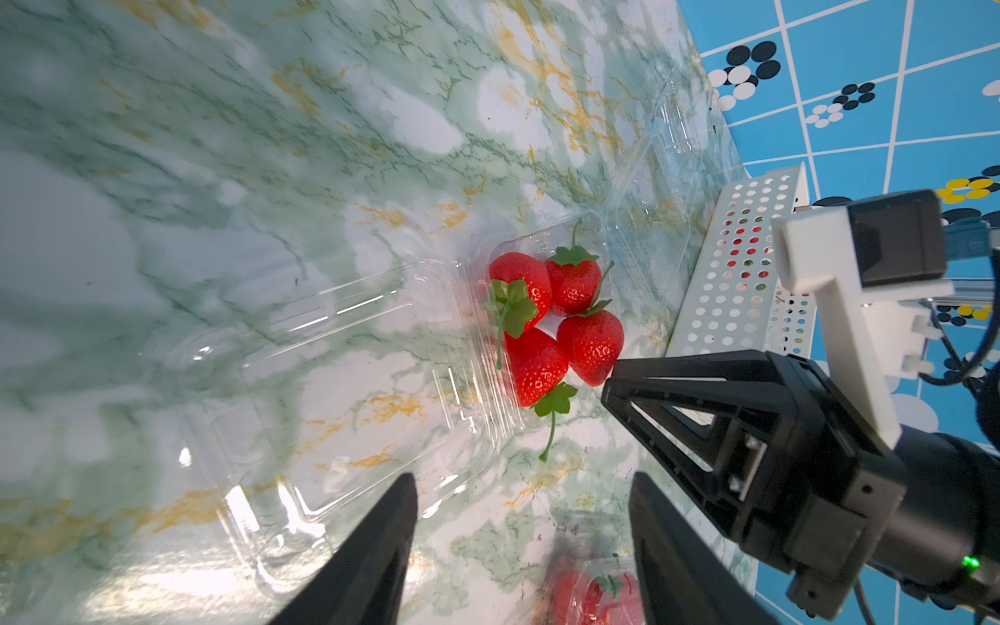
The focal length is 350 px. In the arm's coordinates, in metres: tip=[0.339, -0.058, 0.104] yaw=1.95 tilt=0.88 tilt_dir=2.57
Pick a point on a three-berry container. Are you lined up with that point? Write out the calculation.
Three-berry container: at (349, 385)
Spot straight below the gripper: (377, 412)
Error right in the image ≈ -0.012 m
Error up in the image ≈ 0.014 m
Image right, in the arm's axes = (cos(yaw), sin(yaw)) = (cos(1.95), sin(1.95)) = (-0.370, 0.929)
Image up, in the arm's axes = (-sin(yaw), cos(yaw)) = (-0.929, -0.370)
Move = error right * image right + error up * image up = -0.012 * (-0.370, 0.929) + 0.014 * (-0.929, -0.370) = (-0.009, -0.016) m
Target = tip + move = (0.339, -0.058) + (-0.009, -0.016) = (0.330, -0.074) m
Distance to move = sqrt((-0.009)^2 + (-0.016)^2) = 0.018 m
Lined up (within 0.02 m)? 0.018 < 0.02, so yes
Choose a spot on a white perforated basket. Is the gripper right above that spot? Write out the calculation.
White perforated basket: at (737, 311)
Spot straight below the gripper: (377, 412)
Error right in the image ≈ 0.317 m
Error up in the image ≈ 0.035 m
Image right, in the arm's axes = (cos(yaw), sin(yaw)) = (cos(1.95), sin(1.95)) = (-0.370, 0.929)
Image up, in the arm's axes = (-sin(yaw), cos(yaw)) = (-0.929, -0.370)
Move = error right * image right + error up * image up = 0.317 * (-0.370, 0.929) + 0.035 * (-0.929, -0.370) = (-0.150, 0.282) m
Target = tip + move = (0.339, -0.058) + (-0.150, 0.282) = (0.189, 0.224) m
Distance to move = sqrt((-0.150)^2 + 0.282^2) = 0.319 m
Lined up (within 0.02 m)? 0.319 >= 0.02, so no
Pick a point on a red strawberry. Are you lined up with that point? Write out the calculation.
Red strawberry: at (591, 337)
Spot straight below the gripper: (377, 412)
Error right in the image ≈ 0.101 m
Error up in the image ≈ 0.029 m
Image right, in the arm's axes = (cos(yaw), sin(yaw)) = (cos(1.95), sin(1.95)) = (-0.370, 0.929)
Image up, in the arm's axes = (-sin(yaw), cos(yaw)) = (-0.929, -0.370)
Move = error right * image right + error up * image up = 0.101 * (-0.370, 0.929) + 0.029 * (-0.929, -0.370) = (-0.064, 0.083) m
Target = tip + move = (0.339, -0.058) + (-0.064, 0.083) = (0.275, 0.025) m
Distance to move = sqrt((-0.064)^2 + 0.083^2) = 0.105 m
Lined up (within 0.02 m)? 0.105 >= 0.02, so no
